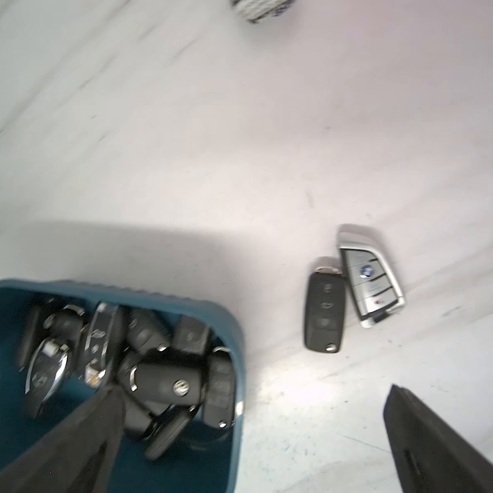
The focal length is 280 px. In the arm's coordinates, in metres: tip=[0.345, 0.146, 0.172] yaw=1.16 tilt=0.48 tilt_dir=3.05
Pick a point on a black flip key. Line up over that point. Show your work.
Black flip key: at (326, 296)
Where the gripper would land: (285, 303)
Offset right in the image: about 0.036 m
Offset up in the image: about 0.010 m
Image right, in the arm's axes = (cos(yaw), sin(yaw)) = (cos(1.16), sin(1.16)) = (0.399, 0.917)
Image up, in the arm's axes = (-sin(yaw), cos(yaw)) = (-0.917, 0.399)
Move = offset right * image right + offset up * image up = 0.036 * (0.399, 0.917) + 0.010 * (-0.917, 0.399) = (0.005, 0.037) m
New position = tip + move = (0.345, 0.146) + (0.005, 0.037) = (0.350, 0.183) m
Length of the move = sqrt(0.005^2 + 0.037^2) = 0.037 m
Lined up already (within 0.02 m)? 0.037 >= 0.02, so no
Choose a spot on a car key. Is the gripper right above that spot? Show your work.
Car key: at (378, 295)
Where the gripper would land: (285, 303)
Offset right in the image: about 0.077 m
Offset up in the image: about 0.013 m
Image right, in the arm's axes = (cos(yaw), sin(yaw)) = (cos(1.16), sin(1.16)) = (0.399, 0.917)
Image up, in the arm's axes = (-sin(yaw), cos(yaw)) = (-0.917, 0.399)
Move = offset right * image right + offset up * image up = 0.077 * (0.399, 0.917) + 0.013 * (-0.917, 0.399) = (0.019, 0.076) m
New position = tip + move = (0.345, 0.146) + (0.019, 0.076) = (0.364, 0.222) m
Length of the move = sqrt(0.019^2 + 0.076^2) = 0.078 m
Lined up (within 0.02 m)? 0.078 >= 0.02, so no
